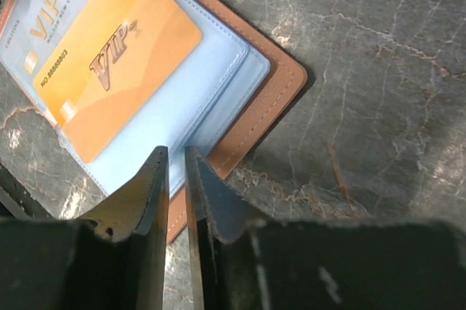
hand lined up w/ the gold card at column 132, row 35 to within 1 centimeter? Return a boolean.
False
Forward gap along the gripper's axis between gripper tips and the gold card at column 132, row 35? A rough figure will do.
Around 5 centimeters to go.
